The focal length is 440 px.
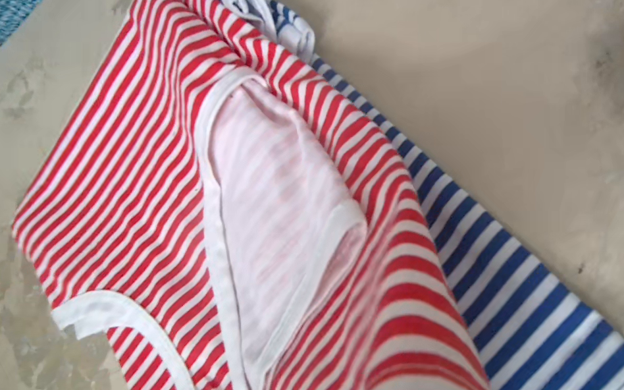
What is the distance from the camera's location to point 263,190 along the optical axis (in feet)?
0.724

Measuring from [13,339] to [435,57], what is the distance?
354 millimetres

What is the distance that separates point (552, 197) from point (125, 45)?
258 millimetres

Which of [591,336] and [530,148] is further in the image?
[530,148]

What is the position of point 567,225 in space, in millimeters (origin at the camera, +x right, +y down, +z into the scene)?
(107, 12, 173)

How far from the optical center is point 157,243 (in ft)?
0.883

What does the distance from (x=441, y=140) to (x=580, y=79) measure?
0.065 metres

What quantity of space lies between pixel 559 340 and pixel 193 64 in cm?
21.2

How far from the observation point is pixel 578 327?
0.157m

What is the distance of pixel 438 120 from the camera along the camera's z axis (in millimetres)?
209

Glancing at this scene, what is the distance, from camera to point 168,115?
0.271 metres

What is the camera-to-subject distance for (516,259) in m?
0.172

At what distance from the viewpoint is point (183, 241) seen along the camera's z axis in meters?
0.258

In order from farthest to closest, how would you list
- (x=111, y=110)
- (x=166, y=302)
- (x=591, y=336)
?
(x=111, y=110) → (x=166, y=302) → (x=591, y=336)

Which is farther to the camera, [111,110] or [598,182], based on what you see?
[111,110]

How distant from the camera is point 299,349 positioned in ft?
0.664

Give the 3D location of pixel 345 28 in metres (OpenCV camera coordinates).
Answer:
(0.020, -0.086, 0.243)

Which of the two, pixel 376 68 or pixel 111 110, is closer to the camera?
pixel 376 68

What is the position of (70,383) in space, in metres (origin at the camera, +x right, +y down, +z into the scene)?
(-0.157, 0.116, 0.322)

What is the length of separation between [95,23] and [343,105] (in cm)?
25.2

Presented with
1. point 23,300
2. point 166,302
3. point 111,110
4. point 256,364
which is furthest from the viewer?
point 23,300

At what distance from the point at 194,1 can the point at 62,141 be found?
0.423 ft

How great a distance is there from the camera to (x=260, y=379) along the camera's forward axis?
0.697 feet
